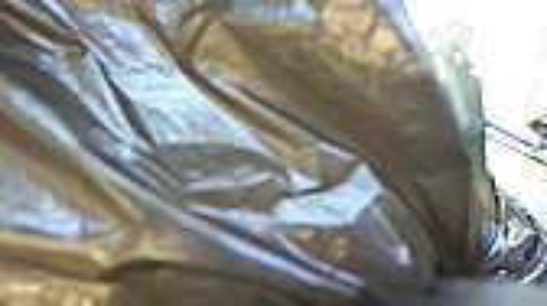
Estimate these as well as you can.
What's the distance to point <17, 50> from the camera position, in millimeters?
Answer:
153 millimeters
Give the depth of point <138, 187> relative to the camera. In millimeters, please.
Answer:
171 millimeters
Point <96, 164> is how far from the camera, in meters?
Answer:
0.169 meters
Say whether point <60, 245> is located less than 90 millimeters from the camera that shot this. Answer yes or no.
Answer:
No
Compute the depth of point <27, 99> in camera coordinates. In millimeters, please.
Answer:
165 millimeters
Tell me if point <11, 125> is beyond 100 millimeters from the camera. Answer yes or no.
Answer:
Yes
